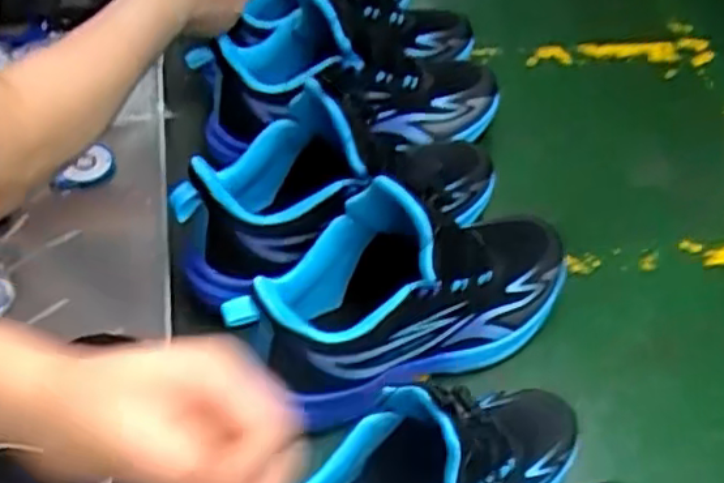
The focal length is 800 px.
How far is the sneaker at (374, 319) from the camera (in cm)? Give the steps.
Edge pixels: (307, 427), (552, 226)
True size across the line of sight ≈ 22.8 cm
Size in the image = √((552 − 307)² + (427 − 226)²) = 317 px
Distance = focal length × true size / size in the image = 800 × 22.8 / 317 = 57.5 cm
